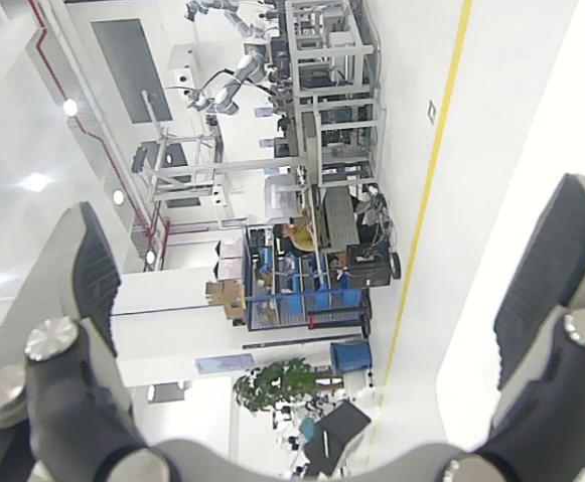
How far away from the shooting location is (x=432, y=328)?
10.897 ft

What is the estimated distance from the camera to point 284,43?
13.708 ft

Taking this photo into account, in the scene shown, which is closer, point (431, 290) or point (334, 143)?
point (431, 290)

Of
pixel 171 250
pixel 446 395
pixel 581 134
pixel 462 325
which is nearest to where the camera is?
pixel 581 134

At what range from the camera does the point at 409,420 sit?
173.28 inches

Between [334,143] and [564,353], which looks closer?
[564,353]

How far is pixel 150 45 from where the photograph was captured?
662.4 centimetres

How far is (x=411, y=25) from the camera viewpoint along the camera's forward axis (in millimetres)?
2897

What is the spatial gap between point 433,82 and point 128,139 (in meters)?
6.223

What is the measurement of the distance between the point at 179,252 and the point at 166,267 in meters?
0.325

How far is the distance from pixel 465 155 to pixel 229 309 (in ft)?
14.261

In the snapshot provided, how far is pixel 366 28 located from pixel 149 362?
497.8 centimetres

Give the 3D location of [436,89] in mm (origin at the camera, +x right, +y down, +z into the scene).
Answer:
(881, -936, 2584)

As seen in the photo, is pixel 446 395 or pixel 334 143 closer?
pixel 446 395

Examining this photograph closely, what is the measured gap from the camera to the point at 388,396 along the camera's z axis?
530.4 centimetres

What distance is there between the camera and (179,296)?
6.533 metres

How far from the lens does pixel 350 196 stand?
480.0cm

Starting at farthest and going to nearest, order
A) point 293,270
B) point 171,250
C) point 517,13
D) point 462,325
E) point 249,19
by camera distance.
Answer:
point 171,250 > point 293,270 > point 249,19 > point 517,13 > point 462,325

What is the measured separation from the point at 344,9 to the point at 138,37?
3.828 meters

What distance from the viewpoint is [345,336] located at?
20.598 ft

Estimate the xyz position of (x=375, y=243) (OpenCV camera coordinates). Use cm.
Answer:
(83.8, -1.9, 453.2)

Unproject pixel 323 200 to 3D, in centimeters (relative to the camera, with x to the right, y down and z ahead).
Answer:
(34.8, -47.5, 483.9)

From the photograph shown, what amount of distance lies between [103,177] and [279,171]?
3.989 meters
